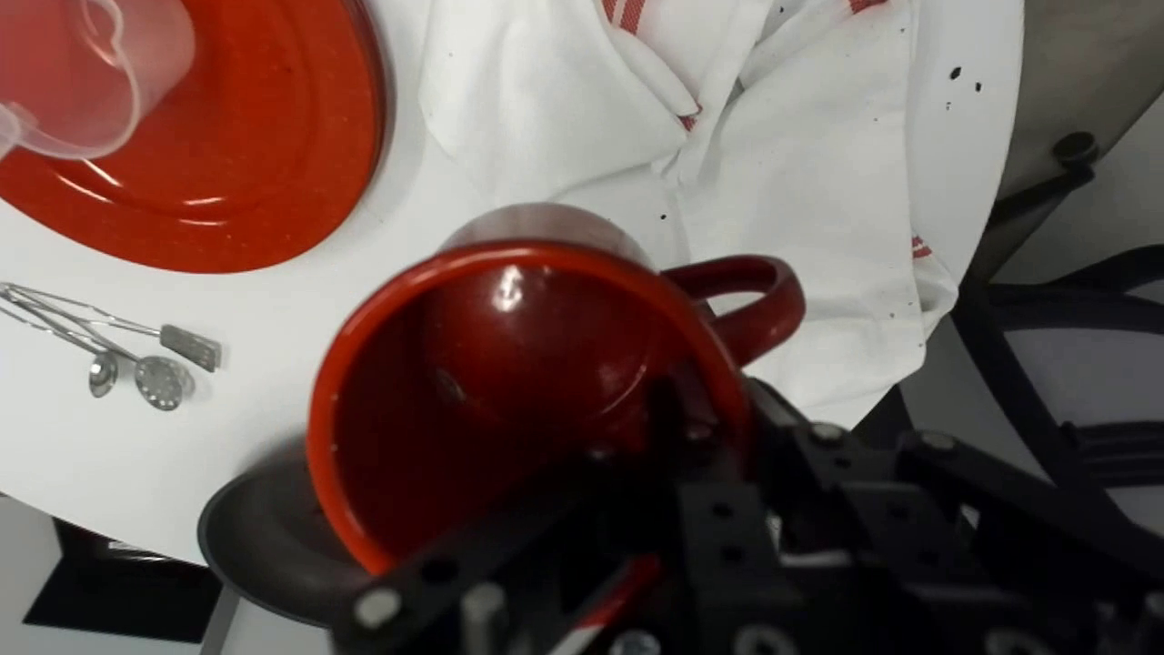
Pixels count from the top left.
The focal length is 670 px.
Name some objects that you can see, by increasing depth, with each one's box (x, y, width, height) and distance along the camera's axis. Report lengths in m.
clear plastic cup: [0, 0, 195, 159], 0.317 m
white cloth towel: [419, 0, 354, 205], 0.372 m
red plate: [0, 0, 392, 273], 0.406 m
white cloth towel: [680, 0, 276, 427], 0.412 m
small metal utensil: [0, 283, 222, 89], 0.530 m
black bowl: [198, 458, 173, 169], 0.618 m
black chair: [952, 246, 212, 254], 0.771 m

